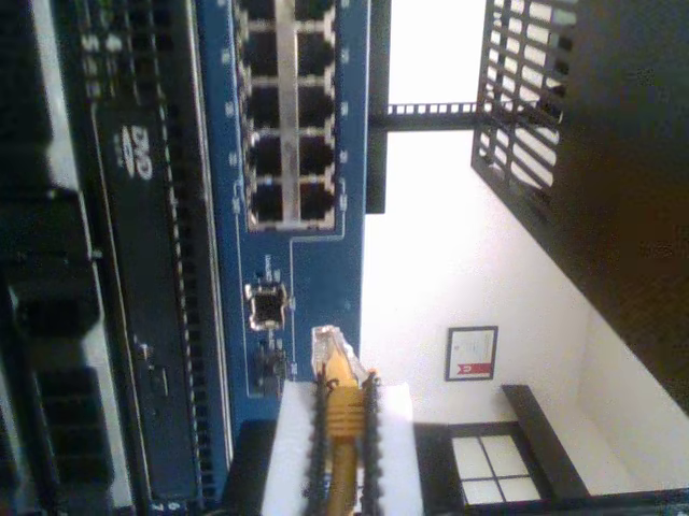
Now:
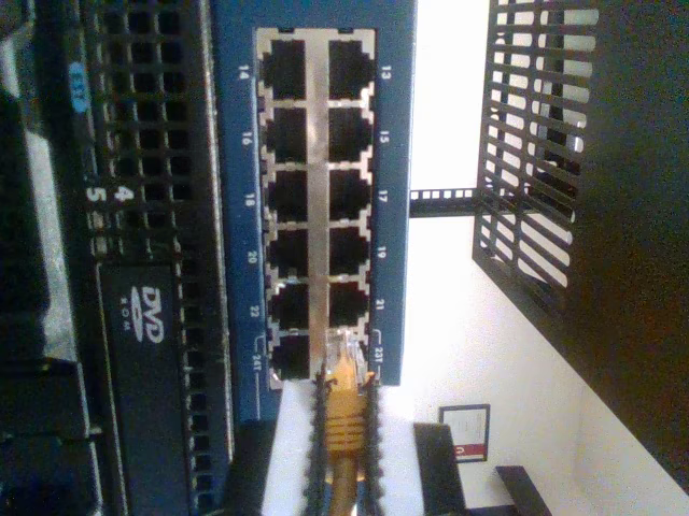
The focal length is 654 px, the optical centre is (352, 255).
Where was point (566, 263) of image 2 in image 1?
[553, 164]
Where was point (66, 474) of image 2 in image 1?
[73, 290]
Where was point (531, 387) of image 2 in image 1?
[540, 310]
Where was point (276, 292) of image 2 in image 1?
[250, 143]
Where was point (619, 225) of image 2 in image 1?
[600, 121]
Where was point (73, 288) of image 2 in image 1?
[73, 126]
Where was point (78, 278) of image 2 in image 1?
[76, 117]
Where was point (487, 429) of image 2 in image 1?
[494, 349]
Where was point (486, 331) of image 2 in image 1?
[498, 255]
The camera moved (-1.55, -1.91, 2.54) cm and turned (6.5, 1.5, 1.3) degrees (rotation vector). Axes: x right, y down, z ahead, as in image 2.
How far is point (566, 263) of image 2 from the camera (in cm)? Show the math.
Same point in image 1: (553, 164)
Lens distortion: small
Corrected for the turn = (553, 164) rotated by (-6.5, -1.5, -1.3) degrees = (531, 235)
Disparity in x = 531 − 566 = -35 px
Pixels from centre = 531 − 352 = 179 px
Depth = (focal length × move right − pixels from centre × move ahead) / disparity = (654 × (-1.55) − 179 × 2.54) / (-35) = (-1013.7 − 454.66) / (-35) = -1468.36 / (-35) = 42.0 cm
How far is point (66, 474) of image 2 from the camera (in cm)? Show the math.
Same point in image 1: (73, 290)
Lens distortion: small
Corrected for the turn = (73, 290) rotated by (-6.5, -1.5, -1.3) degrees = (50, 373)
Disparity in y = 373 − 474 = -101 px
Pixels from centre = 373 − 255 = 118 px
Depth = (focal length × move down − pixels from centre × move ahead) / disparity = (654 × (-1.91) − 118 × 2.54) / (-101) = (-1249.14 − 299.72) / (-101) = -1548.86 / (-101) = 15.3 cm
